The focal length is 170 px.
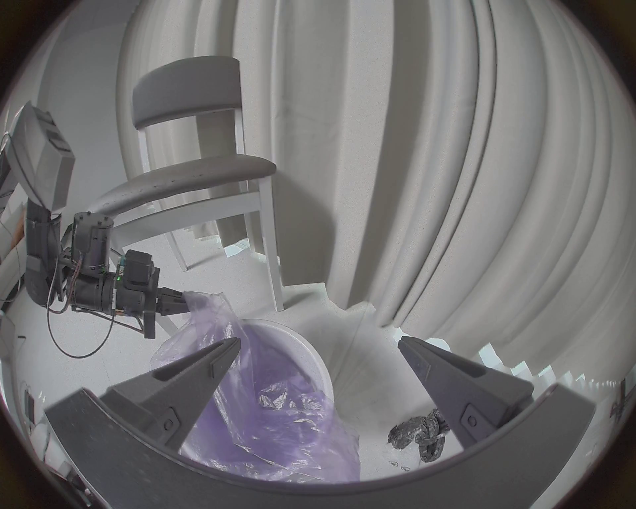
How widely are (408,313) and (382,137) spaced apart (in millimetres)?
434

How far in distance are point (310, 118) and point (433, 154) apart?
0.266 meters

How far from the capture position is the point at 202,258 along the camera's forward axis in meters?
0.736

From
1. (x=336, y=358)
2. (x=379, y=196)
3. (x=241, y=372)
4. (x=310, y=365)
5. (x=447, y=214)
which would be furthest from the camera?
(x=336, y=358)

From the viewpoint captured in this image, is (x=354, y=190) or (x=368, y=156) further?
(x=354, y=190)

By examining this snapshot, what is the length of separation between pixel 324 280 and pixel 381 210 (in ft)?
1.122

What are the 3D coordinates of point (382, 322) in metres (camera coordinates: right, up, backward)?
(0.195, -0.205, -0.481)

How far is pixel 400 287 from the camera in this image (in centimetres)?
39.3

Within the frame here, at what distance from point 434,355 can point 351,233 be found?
358mm

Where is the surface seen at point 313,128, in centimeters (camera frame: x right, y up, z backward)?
(-1.2, 28.8, -33.2)

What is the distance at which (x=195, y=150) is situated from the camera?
55.6cm

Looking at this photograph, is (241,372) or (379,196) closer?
(241,372)

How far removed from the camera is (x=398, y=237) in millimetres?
403

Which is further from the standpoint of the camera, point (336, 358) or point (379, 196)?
point (336, 358)

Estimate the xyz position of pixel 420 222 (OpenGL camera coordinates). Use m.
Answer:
(0.198, 0.065, -0.299)

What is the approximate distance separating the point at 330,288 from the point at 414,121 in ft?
1.666

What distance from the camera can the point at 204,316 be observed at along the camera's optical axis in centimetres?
22.1

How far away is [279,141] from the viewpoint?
336mm

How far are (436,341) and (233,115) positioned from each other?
1043mm

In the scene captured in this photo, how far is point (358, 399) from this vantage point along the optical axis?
339 mm

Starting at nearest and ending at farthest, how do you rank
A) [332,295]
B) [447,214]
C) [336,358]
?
[447,214]
[336,358]
[332,295]

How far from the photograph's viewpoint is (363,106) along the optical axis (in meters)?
0.264

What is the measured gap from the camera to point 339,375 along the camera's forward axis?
1.287 ft
